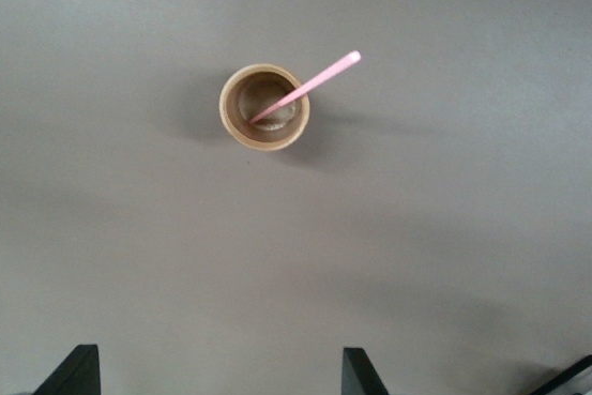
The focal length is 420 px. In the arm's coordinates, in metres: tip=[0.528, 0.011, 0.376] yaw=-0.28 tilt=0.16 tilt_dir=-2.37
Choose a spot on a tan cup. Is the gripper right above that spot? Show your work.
Tan cup: at (255, 87)
Going straight down, the gripper lands at: (263, 178)
Offset right in the picture ≈ -0.009 m
Offset up in the picture ≈ 0.113 m
Picture right, in the arm's axes = (cos(yaw), sin(yaw)) = (cos(-0.28), sin(-0.28)) = (0.961, -0.276)
Picture up, in the arm's axes = (-sin(yaw), cos(yaw)) = (0.276, 0.961)
Move = offset right × picture right + offset up × picture up = -0.009 × (0.961, -0.276) + 0.113 × (0.276, 0.961) = (0.023, 0.111) m
Goal = tip + move = (0.528, 0.011) + (0.023, 0.111) = (0.551, 0.122) m
Length of the move = √(0.023² + 0.111²) = 0.113 m
Lined up (within 0.02 m)? 0.113 ≥ 0.02, so no
